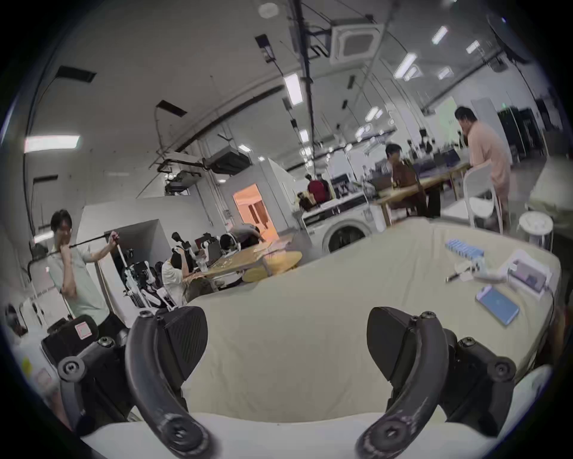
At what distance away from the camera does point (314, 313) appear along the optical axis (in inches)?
23.40

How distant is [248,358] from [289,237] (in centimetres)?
522.8

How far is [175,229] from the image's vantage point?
15.454 feet

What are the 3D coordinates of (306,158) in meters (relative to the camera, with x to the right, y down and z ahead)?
(0.987, -3.579, 8.033)

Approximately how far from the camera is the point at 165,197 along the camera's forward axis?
4.703 meters

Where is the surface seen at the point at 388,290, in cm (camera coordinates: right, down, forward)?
(36.1, 21.5, 51.0)

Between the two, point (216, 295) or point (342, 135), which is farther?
point (342, 135)

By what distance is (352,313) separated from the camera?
0.495m

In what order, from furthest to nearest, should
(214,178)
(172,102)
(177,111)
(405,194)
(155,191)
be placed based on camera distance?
1. (214,178)
2. (155,191)
3. (177,111)
4. (172,102)
5. (405,194)

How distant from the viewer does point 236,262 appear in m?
1.387

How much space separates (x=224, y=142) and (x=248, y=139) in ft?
4.245

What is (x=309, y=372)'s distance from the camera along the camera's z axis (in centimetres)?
34.0

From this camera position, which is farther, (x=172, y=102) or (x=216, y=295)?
(x=172, y=102)

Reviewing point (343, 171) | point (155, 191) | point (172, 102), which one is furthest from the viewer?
point (343, 171)

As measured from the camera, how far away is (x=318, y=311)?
59.2 centimetres

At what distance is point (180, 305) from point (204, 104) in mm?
5708

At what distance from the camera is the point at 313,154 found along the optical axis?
309.81 inches

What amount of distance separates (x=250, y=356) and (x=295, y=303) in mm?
317

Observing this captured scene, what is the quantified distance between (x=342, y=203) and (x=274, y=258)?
4.239 ft

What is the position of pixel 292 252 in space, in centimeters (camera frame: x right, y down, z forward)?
(7.4, 30.6, 223.0)

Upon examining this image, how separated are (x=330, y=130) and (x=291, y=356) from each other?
30.281ft

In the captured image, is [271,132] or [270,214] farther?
[271,132]

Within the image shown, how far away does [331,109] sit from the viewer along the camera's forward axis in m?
7.206
